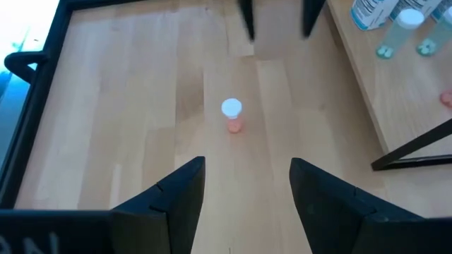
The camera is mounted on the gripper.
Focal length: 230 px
Sweeping your eyes across this photo in one direction, from which side, right or left, should you start so that the white cap at (231, 105) is seen before the bottle at (410, 18)?
Left
If the gripper were lined up over the bottle at (410, 18) but meant to reach the white cap at (231, 105), which way should it shift in the image, right or left?
Left
